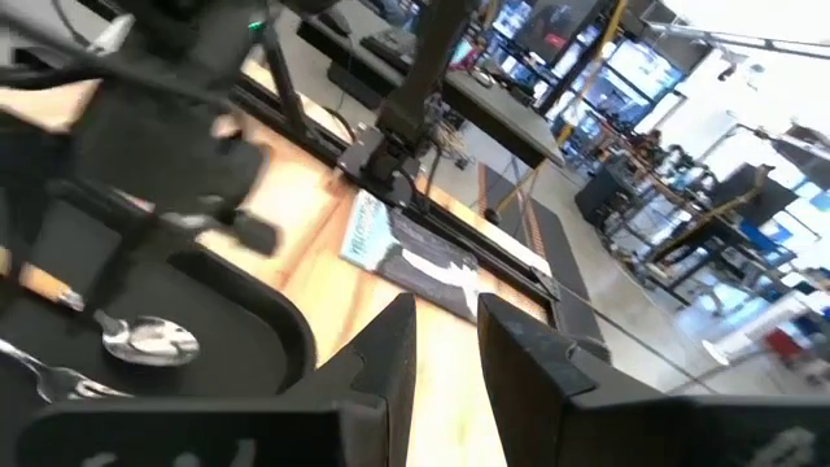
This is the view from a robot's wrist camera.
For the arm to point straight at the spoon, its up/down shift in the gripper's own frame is 11.8 centimeters down.
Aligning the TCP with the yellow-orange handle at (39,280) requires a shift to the left.
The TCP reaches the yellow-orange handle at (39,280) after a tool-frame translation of 27.6 centimeters left, 7.8 centimeters down and 16.9 centimeters forward.
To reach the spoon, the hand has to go left.
